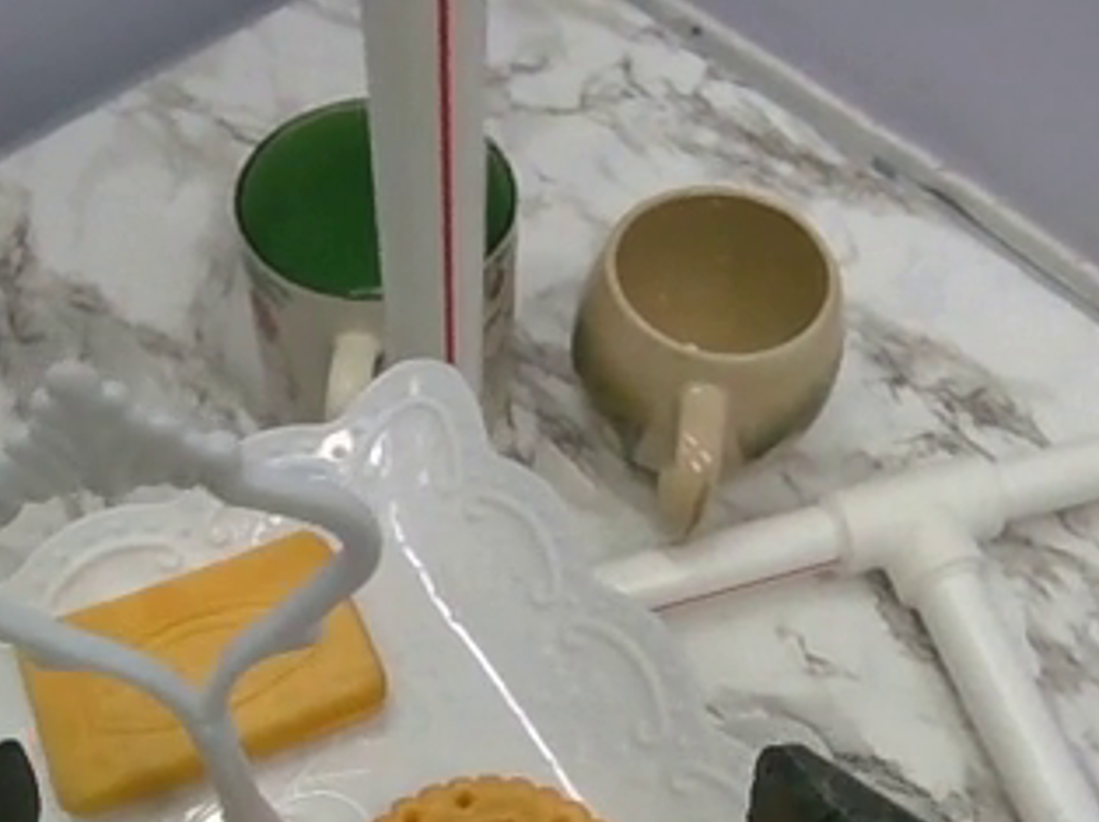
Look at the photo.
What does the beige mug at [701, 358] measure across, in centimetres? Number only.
10
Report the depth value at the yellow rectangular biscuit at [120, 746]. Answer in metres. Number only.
0.22
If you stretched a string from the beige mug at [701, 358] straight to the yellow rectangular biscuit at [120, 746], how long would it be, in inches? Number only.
12
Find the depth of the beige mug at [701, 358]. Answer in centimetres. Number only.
48
